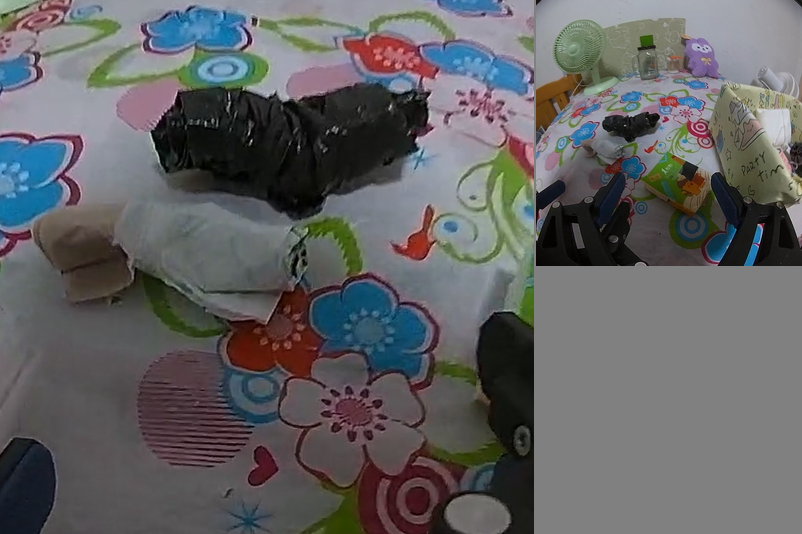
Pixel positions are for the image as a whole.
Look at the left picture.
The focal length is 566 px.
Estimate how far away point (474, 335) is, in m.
0.17
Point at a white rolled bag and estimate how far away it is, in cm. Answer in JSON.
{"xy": [216, 257], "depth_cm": 17.4}
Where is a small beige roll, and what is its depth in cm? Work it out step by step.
Pixel: (83, 257)
Edge pixels: (76, 206), (90, 301)
Span in the image = √((90 - 76)² + (301 - 206)²) = 96 px
Real span ≈ 3.2 cm
Distance from the camera = focal length × real span / span in the image = 566 × 3.2 / 96 = 18.9 cm
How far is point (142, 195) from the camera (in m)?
0.22
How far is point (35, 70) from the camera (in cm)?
30.2
